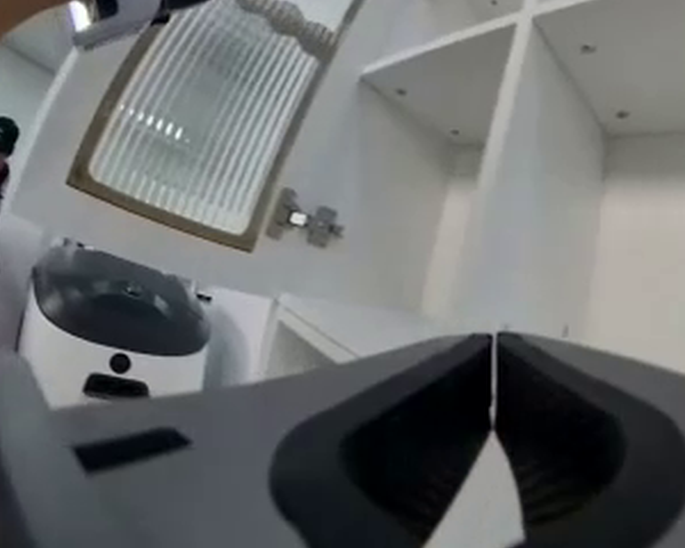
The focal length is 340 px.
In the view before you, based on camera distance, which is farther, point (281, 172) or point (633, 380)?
point (281, 172)

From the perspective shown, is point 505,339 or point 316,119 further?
point 316,119

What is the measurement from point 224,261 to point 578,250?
390mm

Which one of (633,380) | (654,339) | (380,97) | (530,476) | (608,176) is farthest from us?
(380,97)

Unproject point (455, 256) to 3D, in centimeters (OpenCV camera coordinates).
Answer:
(17.5, -2.2, 54.2)

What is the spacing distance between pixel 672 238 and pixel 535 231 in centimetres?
19.5

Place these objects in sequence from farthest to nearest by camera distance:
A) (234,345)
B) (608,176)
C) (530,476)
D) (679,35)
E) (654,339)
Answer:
(234,345) > (608,176) > (654,339) > (679,35) > (530,476)

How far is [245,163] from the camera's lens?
1.330 ft

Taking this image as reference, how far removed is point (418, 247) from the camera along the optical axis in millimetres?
565

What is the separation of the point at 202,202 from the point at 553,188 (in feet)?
1.195

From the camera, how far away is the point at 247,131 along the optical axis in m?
0.397

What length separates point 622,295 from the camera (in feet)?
1.027

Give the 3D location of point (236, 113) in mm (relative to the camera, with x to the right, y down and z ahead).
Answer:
(-131, -171, 387)

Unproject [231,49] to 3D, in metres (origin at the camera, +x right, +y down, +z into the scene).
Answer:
(-0.146, -0.238, 0.362)

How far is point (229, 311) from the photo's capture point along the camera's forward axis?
148.6 cm

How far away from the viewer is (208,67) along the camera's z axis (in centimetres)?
35.9

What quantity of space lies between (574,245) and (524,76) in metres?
0.188

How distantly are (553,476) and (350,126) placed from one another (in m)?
0.454

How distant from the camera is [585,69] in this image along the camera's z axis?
0.760 feet

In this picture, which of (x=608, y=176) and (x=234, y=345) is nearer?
(x=608, y=176)

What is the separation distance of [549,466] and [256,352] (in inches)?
45.75

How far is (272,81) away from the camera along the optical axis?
15.49 inches

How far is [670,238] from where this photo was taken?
26.6 cm
